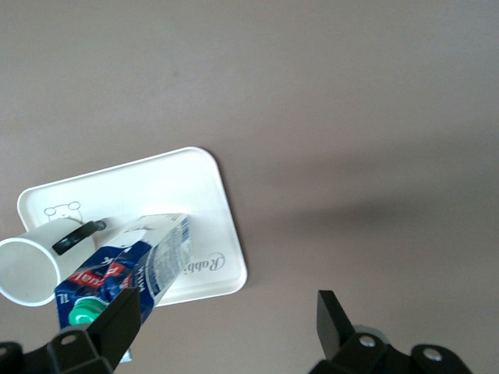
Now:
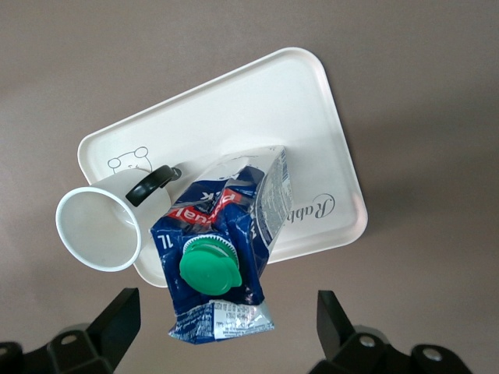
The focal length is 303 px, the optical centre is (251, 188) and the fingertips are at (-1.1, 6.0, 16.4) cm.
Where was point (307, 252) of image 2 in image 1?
[202, 297]
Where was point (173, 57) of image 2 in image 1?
[106, 138]
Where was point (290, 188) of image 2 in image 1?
[190, 246]
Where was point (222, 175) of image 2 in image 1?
[124, 243]
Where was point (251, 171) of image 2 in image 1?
[141, 245]
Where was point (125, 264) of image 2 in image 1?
[44, 300]
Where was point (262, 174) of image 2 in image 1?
[149, 248]
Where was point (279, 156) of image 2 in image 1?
[178, 225]
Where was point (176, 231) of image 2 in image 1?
[71, 292]
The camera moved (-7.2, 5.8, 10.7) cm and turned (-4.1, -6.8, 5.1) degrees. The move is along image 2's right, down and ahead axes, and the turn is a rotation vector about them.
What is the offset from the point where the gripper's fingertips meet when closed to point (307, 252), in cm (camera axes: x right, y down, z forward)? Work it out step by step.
Match in image 1: (202, 297)
Lens distortion: small
Without the rotation = (202, 297) rotated by (4.1, 6.8, -5.1) degrees = (248, 274)
Shift in x = 248 - 307 = -59 px
Pixels from centre = 248 - 251 = -3 px
Depth = (focal length × move right - pixels from centre × move ahead) / shift = (303 × (-7.2) - (-3) × 10.7) / (-59) = (-2181.6 - (-32.1)) / (-59) = -2149.5 / (-59) = 36.4 cm
Right of the camera = (x - centre x) × depth / focal length = (307 - 251) × 36.4 / 303 = 6.7 cm
Down from the camera = (y - centre y) × depth / focal length = (252 - 188) × 36.4 / 303 = 7.7 cm
Offset = (right, down, depth) - fingertips = (6.7, 7.7, 36.4) - (-1.1, 6.0, 16.4) = (7.8, 1.7, 20.0) cm
Between the fingers? no
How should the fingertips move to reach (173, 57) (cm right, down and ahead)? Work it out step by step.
Match in image 1: (106, 138)
Lens distortion: small
Without the rotation = (106, 138) rotated by (4.1, 6.8, -5.1) degrees = (142, 130)
Shift in y = 130 - 57 = 73 px
Pixels from centre = 130 - 188 = -58 px
Depth = (focal length × move down - pixels from centre × move ahead) / shift = (303 × 5.8 - (-58) × 10.7) / 73 = (1757.4 - (-620.6)) / 73 = 2378 / 73 = 32.6 cm
Right of the camera ≈ -8.5 cm
Down from the camera ≈ -14.2 cm
Offset = (right, down, depth) - fingertips = (-8.5, -14.2, 32.6) - (-1.1, 6.0, 16.4) = (-7.4, -20.2, 16.2) cm
Between the fingers? no
